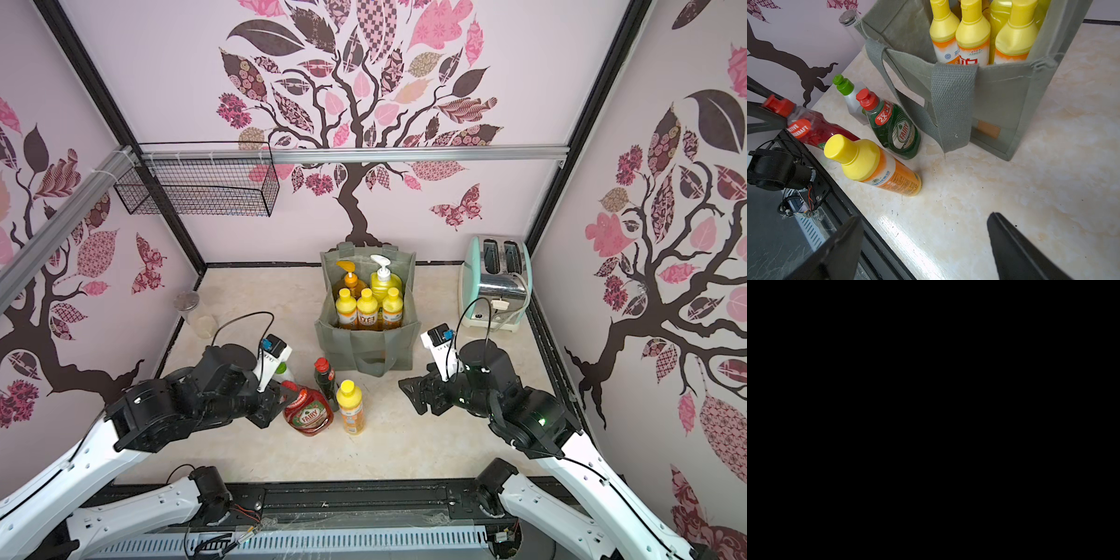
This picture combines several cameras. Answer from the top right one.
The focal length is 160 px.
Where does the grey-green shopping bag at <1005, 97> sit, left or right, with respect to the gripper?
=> Right.
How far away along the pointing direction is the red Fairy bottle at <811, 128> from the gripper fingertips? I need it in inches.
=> 5.9 inches.
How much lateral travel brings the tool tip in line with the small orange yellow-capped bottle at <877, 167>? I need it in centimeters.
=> Left 6.7 centimeters.
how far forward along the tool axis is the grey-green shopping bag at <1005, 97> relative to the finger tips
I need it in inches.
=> 4.2 inches.
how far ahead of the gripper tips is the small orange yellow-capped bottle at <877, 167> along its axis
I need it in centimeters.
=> 10.7 centimeters.
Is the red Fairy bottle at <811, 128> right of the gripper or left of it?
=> Left.
